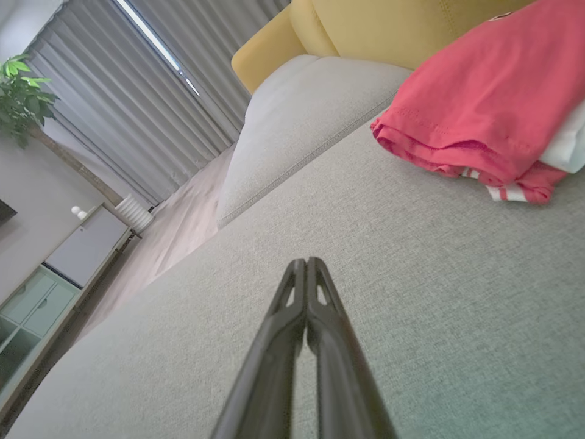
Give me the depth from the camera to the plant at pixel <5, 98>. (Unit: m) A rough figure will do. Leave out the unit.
2.6
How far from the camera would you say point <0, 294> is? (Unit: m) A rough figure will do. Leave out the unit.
2.0
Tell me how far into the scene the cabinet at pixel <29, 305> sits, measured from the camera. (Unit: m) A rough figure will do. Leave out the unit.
1.9
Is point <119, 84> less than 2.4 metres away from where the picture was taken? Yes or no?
no
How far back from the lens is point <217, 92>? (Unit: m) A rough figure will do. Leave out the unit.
3.5
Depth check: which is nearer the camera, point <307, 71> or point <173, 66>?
point <307, 71>
